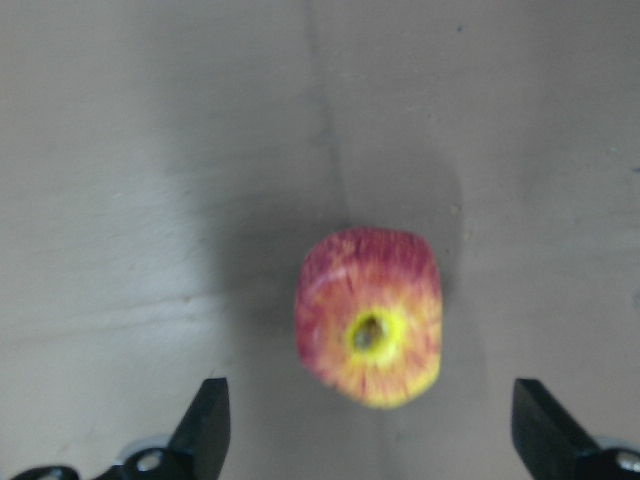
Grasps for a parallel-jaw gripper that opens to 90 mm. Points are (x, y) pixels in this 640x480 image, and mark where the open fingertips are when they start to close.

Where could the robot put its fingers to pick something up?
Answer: [[275, 297], [457, 302]]

